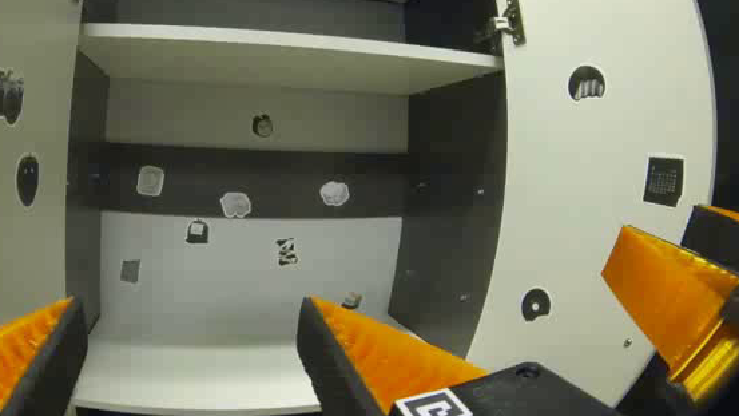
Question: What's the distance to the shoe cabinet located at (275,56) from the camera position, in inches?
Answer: About 16.3 in.

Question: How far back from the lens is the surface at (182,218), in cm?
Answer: About 59.0 cm.

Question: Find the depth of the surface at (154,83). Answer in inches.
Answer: About 20.6 in.

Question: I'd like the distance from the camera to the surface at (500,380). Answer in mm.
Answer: About 97 mm.

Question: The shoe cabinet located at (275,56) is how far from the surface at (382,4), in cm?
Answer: About 34.7 cm.

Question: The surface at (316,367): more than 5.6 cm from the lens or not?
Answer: Yes.

